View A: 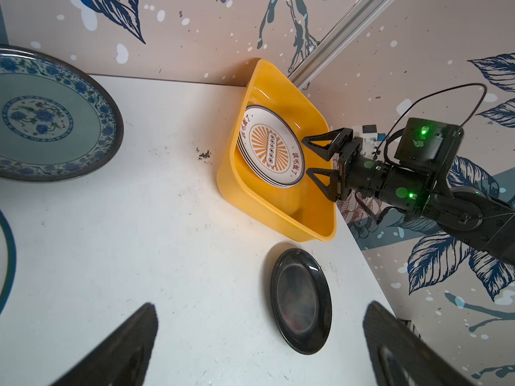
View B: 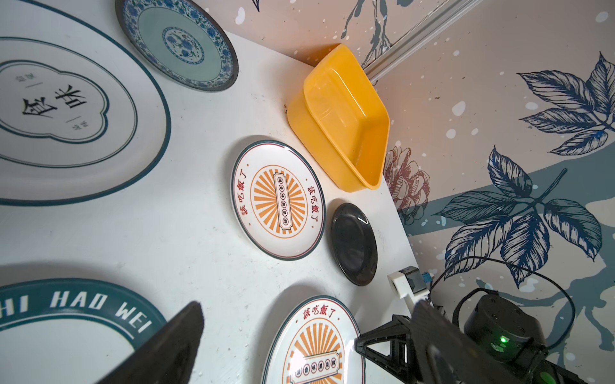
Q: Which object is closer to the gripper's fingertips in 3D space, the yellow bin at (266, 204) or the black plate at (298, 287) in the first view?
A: The yellow bin
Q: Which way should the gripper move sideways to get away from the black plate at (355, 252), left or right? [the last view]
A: Left
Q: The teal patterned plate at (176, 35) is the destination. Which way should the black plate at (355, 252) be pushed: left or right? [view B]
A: Left
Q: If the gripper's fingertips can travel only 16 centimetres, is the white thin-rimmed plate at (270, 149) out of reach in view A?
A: Yes
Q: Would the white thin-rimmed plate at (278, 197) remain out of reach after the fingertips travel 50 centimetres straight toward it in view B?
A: No
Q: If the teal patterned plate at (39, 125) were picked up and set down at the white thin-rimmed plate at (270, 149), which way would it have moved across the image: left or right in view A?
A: Right
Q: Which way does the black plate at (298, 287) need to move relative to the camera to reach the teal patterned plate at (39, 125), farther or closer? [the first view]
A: Closer
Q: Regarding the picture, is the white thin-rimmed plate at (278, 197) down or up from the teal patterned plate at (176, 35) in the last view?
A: Down
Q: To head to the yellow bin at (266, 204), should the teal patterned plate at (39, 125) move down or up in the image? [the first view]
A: Down
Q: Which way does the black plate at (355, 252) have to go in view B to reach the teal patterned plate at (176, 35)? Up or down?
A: Up
